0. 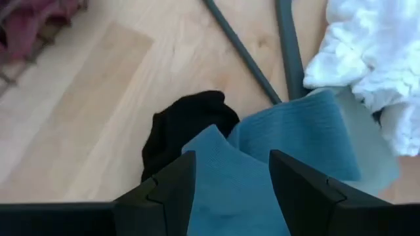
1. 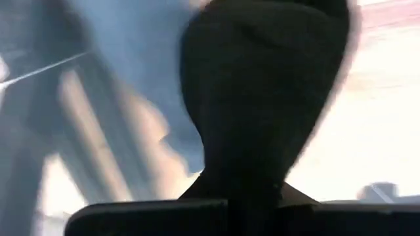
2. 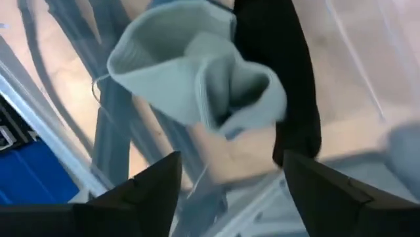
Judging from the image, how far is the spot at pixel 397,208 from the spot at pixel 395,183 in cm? Taking depth into account, the spot at pixel 397,208 and the spot at pixel 395,183 are 25.6 centimetres apart.
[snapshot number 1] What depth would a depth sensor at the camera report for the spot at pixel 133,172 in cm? The distance between the lens and the spot at pixel 133,172 is 26.0 centimetres.
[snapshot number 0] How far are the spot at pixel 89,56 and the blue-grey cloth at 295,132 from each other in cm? The 3D distance between the spot at pixel 89,56 and the blue-grey cloth at 295,132 comes to 21.7 centimetres.
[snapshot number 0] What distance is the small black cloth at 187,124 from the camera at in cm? From the lens, the small black cloth at 187,124 is about 18.4 centimetres away.
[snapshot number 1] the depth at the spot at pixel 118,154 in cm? The camera's distance to the spot at pixel 118,154 comes out to 25.1 centimetres.
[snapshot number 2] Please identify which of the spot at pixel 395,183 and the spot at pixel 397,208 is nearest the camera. The nearer to the camera, of the spot at pixel 395,183 and the spot at pixel 397,208, is the spot at pixel 397,208.
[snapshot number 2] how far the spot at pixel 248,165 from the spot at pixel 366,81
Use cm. Between the spot at pixel 248,165 and the spot at pixel 366,81, the distance is 16.6 centimetres.
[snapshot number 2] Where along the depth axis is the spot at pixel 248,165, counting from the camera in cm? The image puts the spot at pixel 248,165 at a depth of 29.3 centimetres.
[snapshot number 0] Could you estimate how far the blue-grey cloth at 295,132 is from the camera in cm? The camera's distance to the blue-grey cloth at 295,132 comes out to 20.1 centimetres.
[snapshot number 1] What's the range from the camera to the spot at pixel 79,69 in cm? The depth of the spot at pixel 79,69 is 21.1 centimetres.
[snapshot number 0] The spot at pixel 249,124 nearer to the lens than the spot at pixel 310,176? no
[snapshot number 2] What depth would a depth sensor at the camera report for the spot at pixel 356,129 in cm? Seen from the camera, the spot at pixel 356,129 lies at a depth of 22.8 centimetres.
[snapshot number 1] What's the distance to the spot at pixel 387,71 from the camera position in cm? Looking through the camera, the spot at pixel 387,71 is about 16.1 centimetres away.
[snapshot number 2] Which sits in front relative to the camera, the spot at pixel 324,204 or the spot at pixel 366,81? Depth-wise, of the spot at pixel 324,204 and the spot at pixel 366,81, the nearer is the spot at pixel 324,204.
